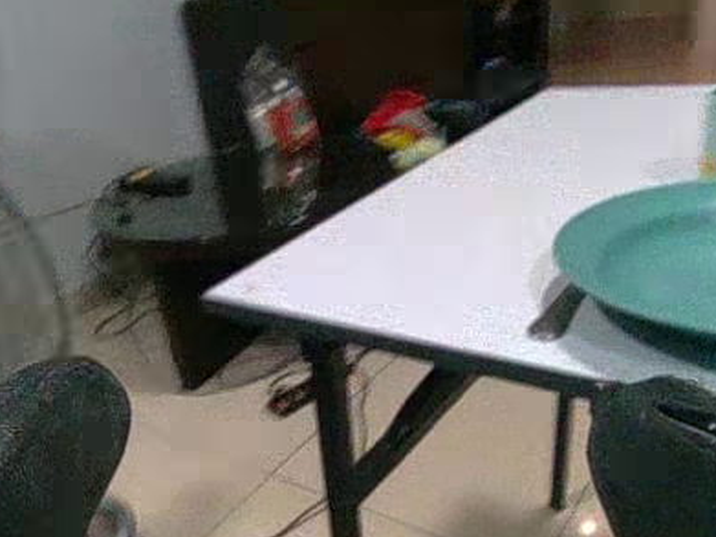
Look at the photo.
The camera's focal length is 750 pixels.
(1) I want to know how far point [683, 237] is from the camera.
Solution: 530 millimetres.
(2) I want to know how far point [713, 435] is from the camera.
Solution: 79 millimetres.
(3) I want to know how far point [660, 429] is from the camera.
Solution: 85 millimetres.
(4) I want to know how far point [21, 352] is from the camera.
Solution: 595 millimetres.
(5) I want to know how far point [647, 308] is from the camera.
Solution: 459 millimetres.
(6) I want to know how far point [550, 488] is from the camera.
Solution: 1206 millimetres.
